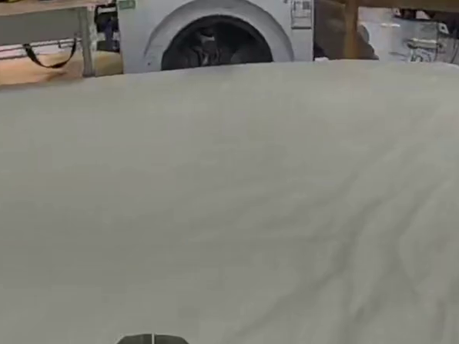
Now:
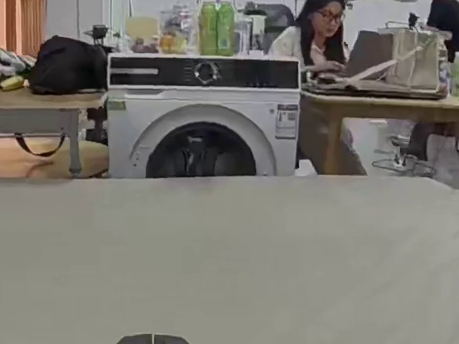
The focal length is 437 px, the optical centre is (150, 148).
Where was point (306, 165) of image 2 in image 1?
[324, 60]
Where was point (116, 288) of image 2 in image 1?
[140, 163]
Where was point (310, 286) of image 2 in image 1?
[342, 151]
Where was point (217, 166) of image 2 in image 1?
[233, 62]
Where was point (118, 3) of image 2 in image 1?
out of view
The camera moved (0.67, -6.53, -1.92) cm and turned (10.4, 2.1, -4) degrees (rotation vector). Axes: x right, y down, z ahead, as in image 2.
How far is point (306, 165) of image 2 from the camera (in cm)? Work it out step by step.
In image 1: (324, 60)
Lens distortion: too large to triangulate
Depth ≈ 140.2 cm
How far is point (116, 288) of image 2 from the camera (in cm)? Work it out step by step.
In image 1: (140, 163)
Lens distortion: too large to triangulate
Depth ≈ 52.7 cm
